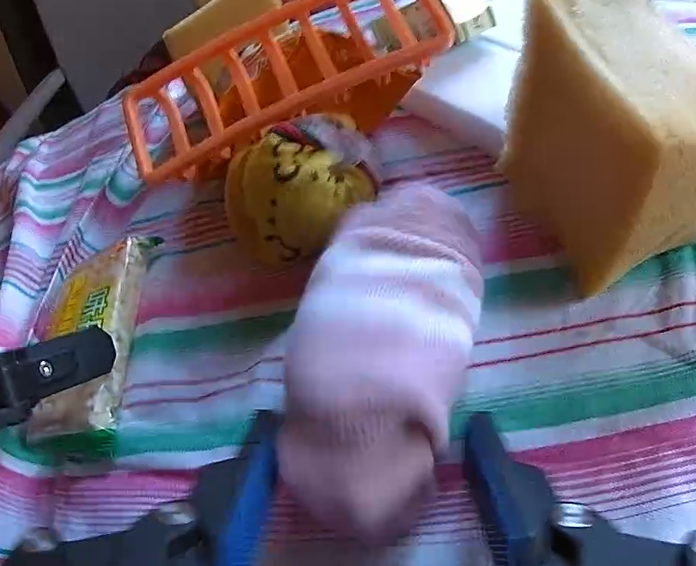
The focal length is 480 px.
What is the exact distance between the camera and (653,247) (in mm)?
126

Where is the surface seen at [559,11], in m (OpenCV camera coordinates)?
(0.062, -0.082, 0.117)

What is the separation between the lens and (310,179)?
15.8 cm

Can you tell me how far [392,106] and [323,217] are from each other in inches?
3.20

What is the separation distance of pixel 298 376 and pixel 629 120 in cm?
10.2

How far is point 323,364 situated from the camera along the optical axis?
0.106m

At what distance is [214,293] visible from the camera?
19.4cm

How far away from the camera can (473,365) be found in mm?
141

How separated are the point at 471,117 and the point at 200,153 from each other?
0.113m

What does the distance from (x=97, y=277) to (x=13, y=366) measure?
105mm

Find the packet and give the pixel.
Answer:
(86, 316)

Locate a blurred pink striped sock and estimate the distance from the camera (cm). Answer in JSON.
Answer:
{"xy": [380, 357], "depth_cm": 10.5}

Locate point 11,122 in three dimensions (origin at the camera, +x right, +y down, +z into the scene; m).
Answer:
(-0.679, -0.324, 0.752)

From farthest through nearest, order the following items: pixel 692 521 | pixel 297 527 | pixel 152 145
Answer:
pixel 152 145 > pixel 297 527 > pixel 692 521

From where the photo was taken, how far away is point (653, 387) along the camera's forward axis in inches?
4.58

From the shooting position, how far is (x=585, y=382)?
125mm

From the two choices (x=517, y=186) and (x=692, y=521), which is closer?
(x=692, y=521)

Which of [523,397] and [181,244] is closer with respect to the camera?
[523,397]

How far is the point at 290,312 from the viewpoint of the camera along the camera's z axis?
174 mm
